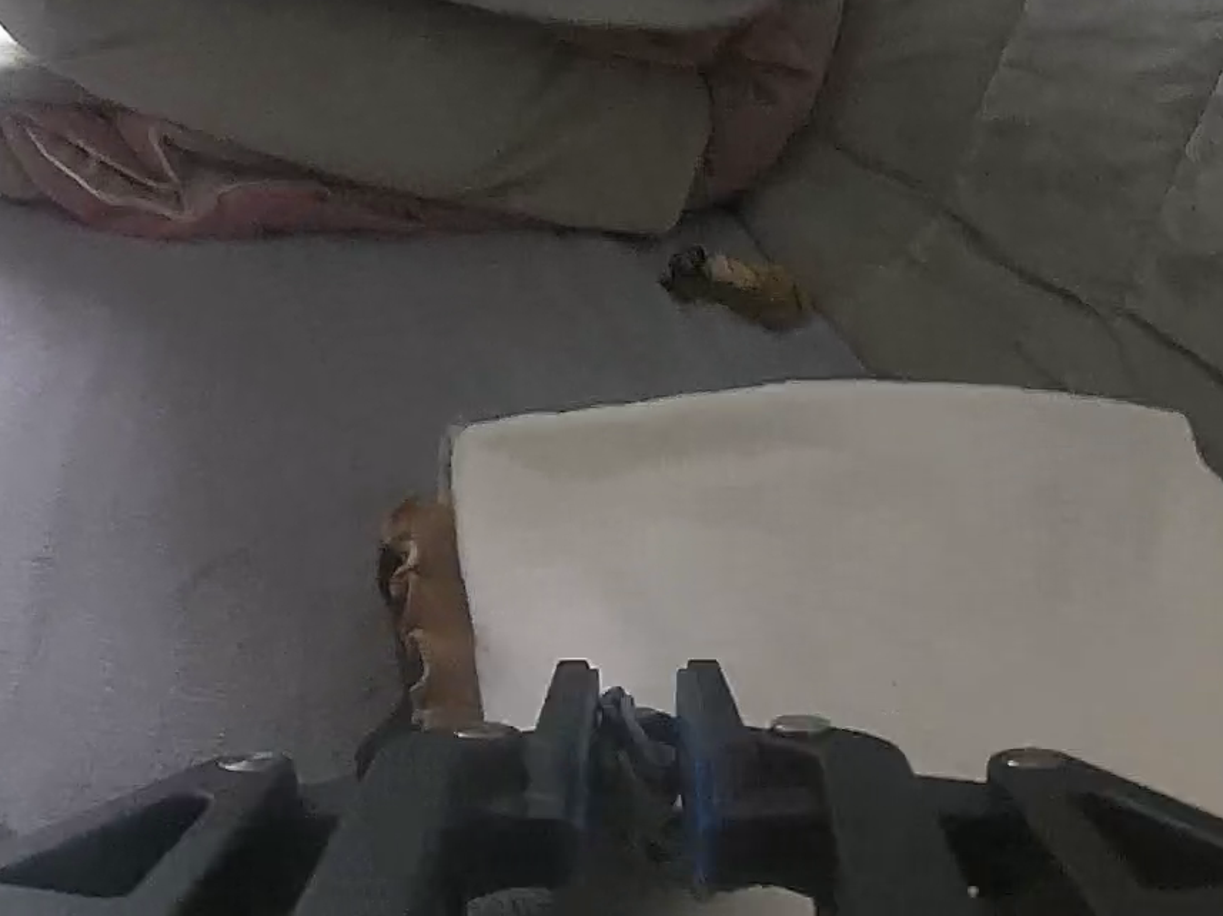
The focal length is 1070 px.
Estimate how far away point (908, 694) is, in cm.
21.2
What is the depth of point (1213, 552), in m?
0.263
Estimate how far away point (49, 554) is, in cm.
31.3
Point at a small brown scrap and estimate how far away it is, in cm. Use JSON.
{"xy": [741, 288], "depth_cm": 56.6}
